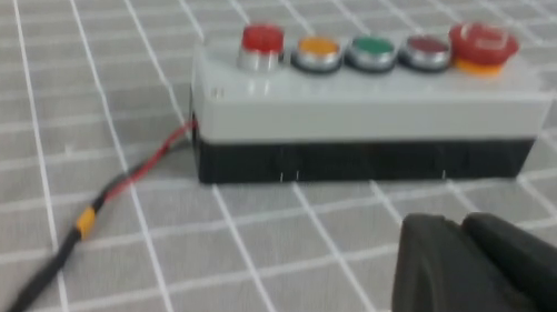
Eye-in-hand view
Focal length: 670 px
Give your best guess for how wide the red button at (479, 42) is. ~3.8 cm
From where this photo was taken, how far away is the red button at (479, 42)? ~39.8 cm
